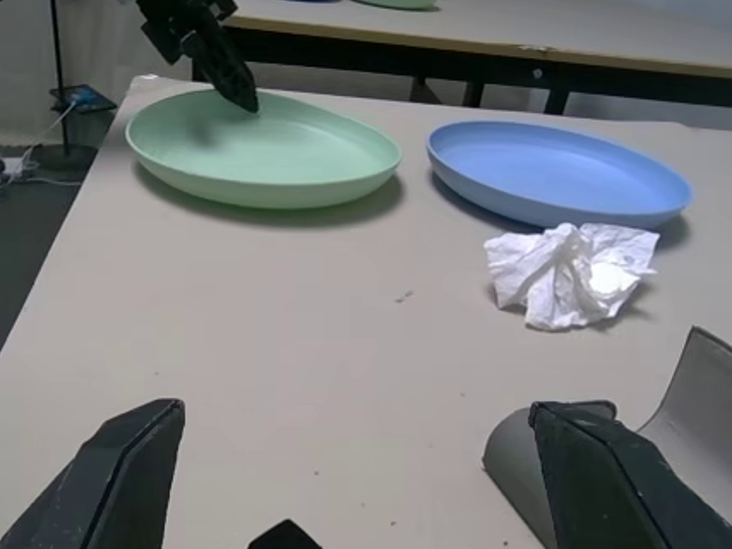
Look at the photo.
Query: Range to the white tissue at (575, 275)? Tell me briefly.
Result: It's roughly 349 millimeters from the lens.
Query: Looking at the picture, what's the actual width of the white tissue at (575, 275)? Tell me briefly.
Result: 54 millimeters
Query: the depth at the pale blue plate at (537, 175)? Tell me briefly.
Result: The pale blue plate at (537, 175) sits about 530 millimeters away.
